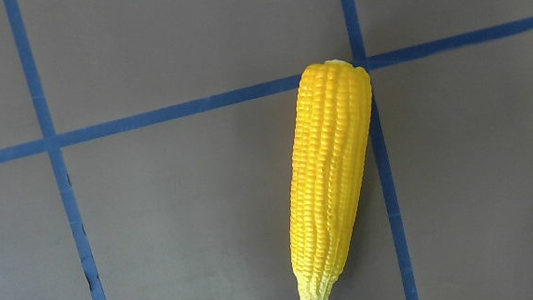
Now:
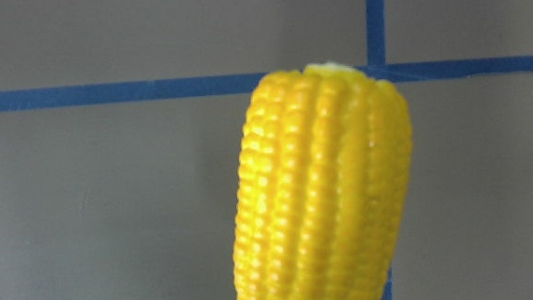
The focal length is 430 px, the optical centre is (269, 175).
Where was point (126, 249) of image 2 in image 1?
[206, 214]
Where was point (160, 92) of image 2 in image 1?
[214, 104]
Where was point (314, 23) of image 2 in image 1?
[311, 39]
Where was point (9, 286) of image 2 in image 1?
[133, 251]
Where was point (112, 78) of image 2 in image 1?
[182, 100]
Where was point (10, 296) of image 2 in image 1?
[135, 258]
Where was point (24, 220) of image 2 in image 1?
[138, 204]
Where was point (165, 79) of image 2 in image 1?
[216, 94]
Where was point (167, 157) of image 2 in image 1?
[225, 147]
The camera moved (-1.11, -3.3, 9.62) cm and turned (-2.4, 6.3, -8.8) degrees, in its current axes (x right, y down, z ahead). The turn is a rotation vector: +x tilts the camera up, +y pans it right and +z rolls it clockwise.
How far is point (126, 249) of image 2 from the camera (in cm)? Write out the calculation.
Same point in image 1: (206, 214)
Lens distortion: small
Without the rotation = (206, 214) rotated by (2.4, -6.3, 8.8) degrees = (153, 183)
Parallax in y = 183 - 249 = -66 px
Pixels from centre = 183 - 175 = 8 px
Depth = (focal length * move down - pixels from centre * move ahead) / parallax = (430 * (-3.3) - 8 * 9.62) / (-66) = (-1419 - 76.96) / (-66) = -1495.96 / (-66) = 22.7 cm
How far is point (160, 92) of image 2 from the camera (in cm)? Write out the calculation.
Same point in image 1: (214, 104)
Lens distortion: small
Without the rotation = (214, 104) rotated by (2.4, -6.3, 8.8) degrees = (178, 72)
Parallax in y = 72 - 92 = -20 px
Pixels from centre = 72 - 175 = -103 px
Depth = (focal length * move down - pixels from centre * move ahead) / parallax = (430 * (-3.3) - (-103) * 9.62) / (-20) = (-1419 - (-990.86)) / (-20) = -428.14 / (-20) = 21.4 cm
